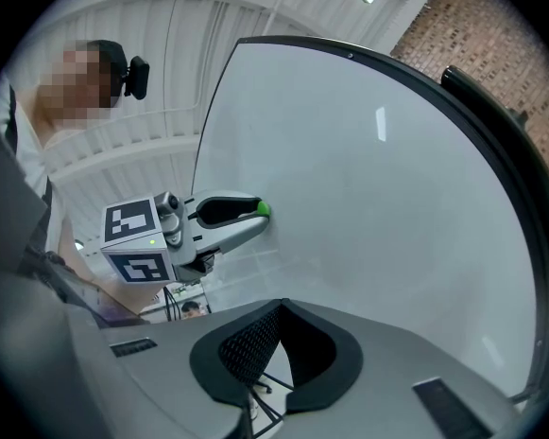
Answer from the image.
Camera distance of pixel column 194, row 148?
About 1666 mm from the camera.

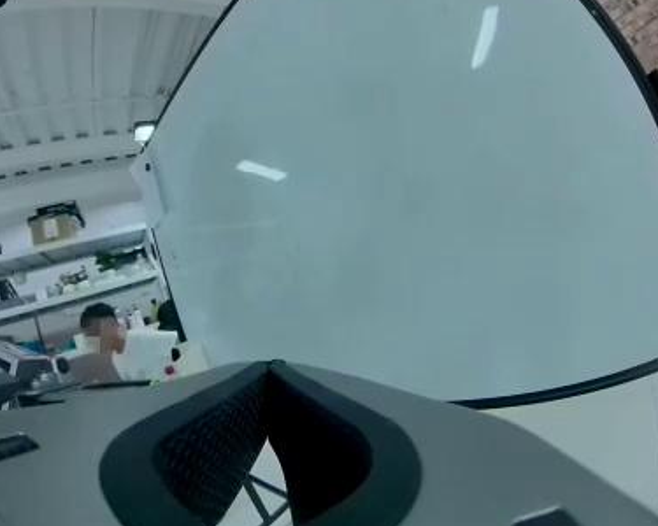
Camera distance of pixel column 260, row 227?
About 584 mm from the camera.

